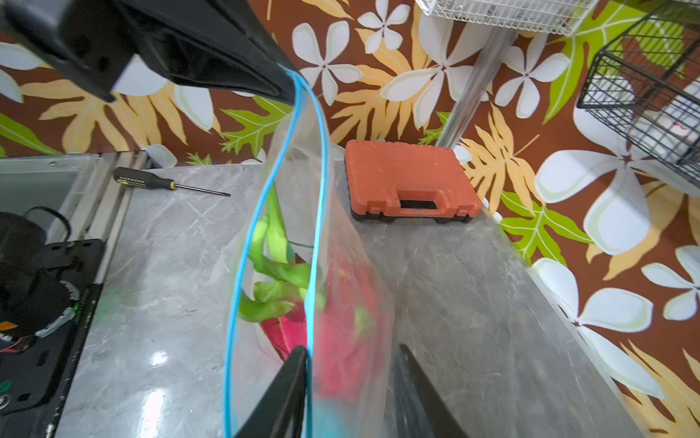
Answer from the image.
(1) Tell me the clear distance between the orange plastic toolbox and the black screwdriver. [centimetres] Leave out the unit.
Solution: 22.4
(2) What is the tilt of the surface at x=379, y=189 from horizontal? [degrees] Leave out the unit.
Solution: 3
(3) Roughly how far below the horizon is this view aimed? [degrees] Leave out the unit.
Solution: 50
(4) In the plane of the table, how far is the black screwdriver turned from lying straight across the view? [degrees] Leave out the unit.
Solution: 1
